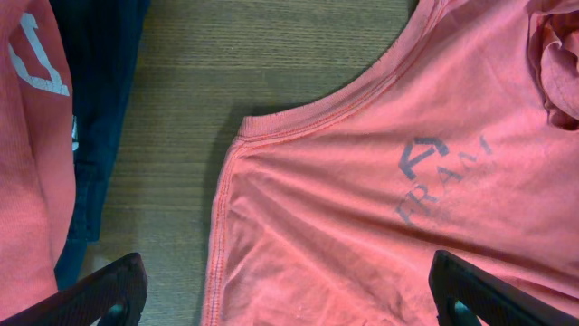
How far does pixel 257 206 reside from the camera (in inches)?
8.65

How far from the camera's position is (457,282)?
0.081 meters

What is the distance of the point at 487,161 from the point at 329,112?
0.137 meters

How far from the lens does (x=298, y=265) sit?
0.735ft

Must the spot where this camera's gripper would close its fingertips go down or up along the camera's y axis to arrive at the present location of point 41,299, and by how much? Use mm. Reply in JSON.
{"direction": "down", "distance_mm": 40}

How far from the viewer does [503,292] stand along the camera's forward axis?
6.6 cm

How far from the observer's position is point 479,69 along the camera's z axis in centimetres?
23.7

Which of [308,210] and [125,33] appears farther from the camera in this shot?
[308,210]

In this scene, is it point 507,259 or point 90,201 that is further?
point 507,259

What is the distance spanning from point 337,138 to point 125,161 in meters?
0.157

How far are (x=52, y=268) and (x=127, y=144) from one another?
0.289 feet

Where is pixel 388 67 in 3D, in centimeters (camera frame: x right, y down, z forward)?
(7.7, -7.5, 22.9)

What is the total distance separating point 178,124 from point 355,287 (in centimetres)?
18.3

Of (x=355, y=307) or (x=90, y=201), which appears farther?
(x=355, y=307)

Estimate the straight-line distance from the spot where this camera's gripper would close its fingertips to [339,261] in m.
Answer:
0.144

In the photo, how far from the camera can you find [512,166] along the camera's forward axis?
0.791ft

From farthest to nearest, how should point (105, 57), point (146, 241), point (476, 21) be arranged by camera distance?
1. point (476, 21)
2. point (146, 241)
3. point (105, 57)

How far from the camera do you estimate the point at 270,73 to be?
0.220 m

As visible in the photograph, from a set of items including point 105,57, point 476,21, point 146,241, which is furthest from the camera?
point 476,21

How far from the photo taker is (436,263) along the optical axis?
3.65 inches

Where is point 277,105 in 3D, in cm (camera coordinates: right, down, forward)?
(-1.0, -4.4, 22.1)

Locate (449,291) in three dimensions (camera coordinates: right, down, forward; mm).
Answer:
(46, 37, 85)

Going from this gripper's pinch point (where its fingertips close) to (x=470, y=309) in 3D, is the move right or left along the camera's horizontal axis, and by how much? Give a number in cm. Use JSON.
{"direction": "right", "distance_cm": 4.8}

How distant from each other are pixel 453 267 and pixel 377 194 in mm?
149

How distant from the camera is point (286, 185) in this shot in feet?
0.726

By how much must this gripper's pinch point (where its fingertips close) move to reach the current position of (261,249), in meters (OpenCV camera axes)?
(-0.021, 0.031, 0.126)

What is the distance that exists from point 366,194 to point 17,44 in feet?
0.725
